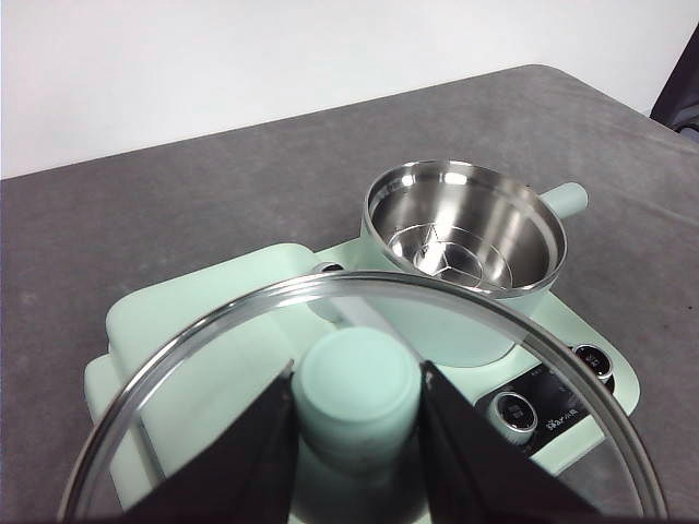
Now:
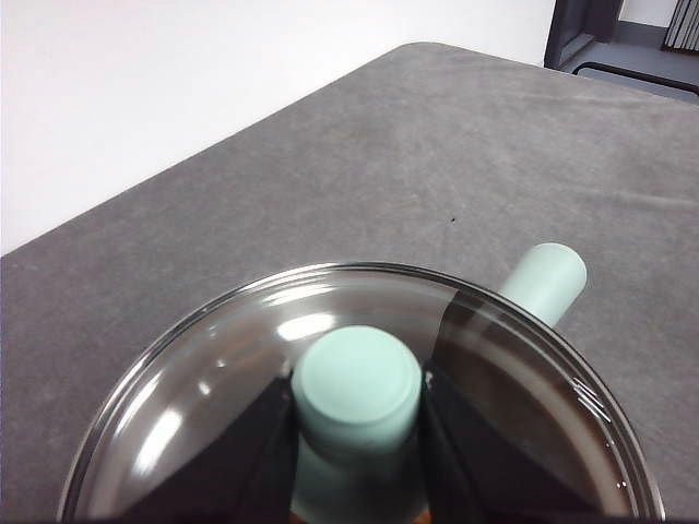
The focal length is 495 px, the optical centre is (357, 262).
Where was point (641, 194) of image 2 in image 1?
[663, 208]
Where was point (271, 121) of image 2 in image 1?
[421, 92]
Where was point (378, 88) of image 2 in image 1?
[503, 90]
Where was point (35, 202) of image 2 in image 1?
[276, 99]
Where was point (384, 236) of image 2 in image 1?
hidden
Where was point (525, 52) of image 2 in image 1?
[634, 99]
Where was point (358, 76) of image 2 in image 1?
[491, 78]
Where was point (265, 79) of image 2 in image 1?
[428, 62]
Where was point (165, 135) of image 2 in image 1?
[356, 81]
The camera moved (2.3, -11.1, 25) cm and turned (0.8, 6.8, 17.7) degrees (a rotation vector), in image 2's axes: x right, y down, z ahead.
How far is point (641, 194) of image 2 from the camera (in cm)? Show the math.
Match in image 1: (663, 208)
Lens distortion: small
Corrected for the turn = (663, 208) rotated by (-0.8, -6.8, -17.7) degrees = (560, 142)
Parallax in x = 560 - 641 = -81 px
Pixels from centre = 560 - 357 = 203 px
Depth = (focal length * move right - pixels from centre * move ahead) / parallax = (495 * 2.3 - 203 * 25) / (-81) = (1138.5 - 5075) / (-81) = -3936.5 / (-81) = 48.6 cm
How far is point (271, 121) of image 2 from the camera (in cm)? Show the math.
Match in image 1: (421, 92)
Lens distortion: small
Corrected for the turn = (421, 92) rotated by (-0.8, -6.8, -17.7) degrees = (310, 98)
Parallax in x = 310 - 271 = 39 px
Pixels from centre = 310 - 357 = -47 px
Depth = (focal length * move right - pixels from centre * move ahead) / parallax = (495 * 2.3 - (-47) * 25) / 39 = (1138.5 - (-1175)) / 39 = 2313.5 / 39 = 59.3 cm
